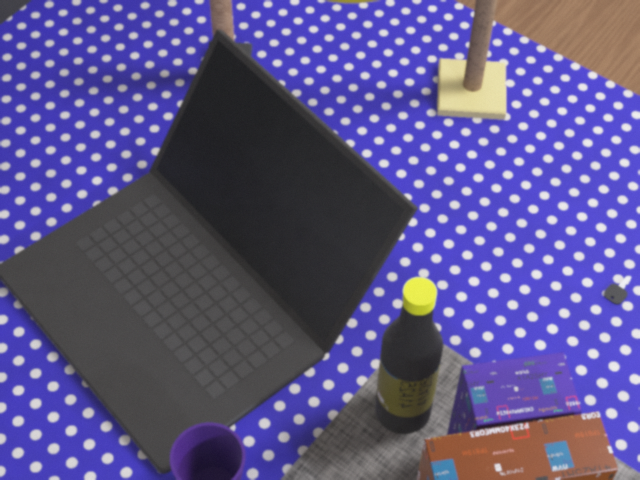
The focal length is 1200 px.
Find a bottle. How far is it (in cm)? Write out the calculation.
Pixel: (409, 362)
Endpoints: (381, 351), (440, 360)
Size in pixels = √((440 - 381)² + (360 - 351)²) = 60 px
Actual size ≈ 5.7 cm
Distance from the camera = focal length × actual size / size in pixels = 1200 × 5.7 / 60 = 114.0 cm
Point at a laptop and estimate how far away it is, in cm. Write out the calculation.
Pixel: (214, 259)
Endpoints: (90, 388), (330, 129)
Size in pixels = √((330 - 90)² + (388 - 129)²) = 353 px
Actual size ≈ 37.5 cm
Distance from the camera = focal length × actual size / size in pixels = 1200 × 37.5 / 353 = 127.5 cm
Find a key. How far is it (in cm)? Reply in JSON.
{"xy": [617, 292], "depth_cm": 135.7}
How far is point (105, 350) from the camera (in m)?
1.296
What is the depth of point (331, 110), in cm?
151.4
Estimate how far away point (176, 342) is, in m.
1.302
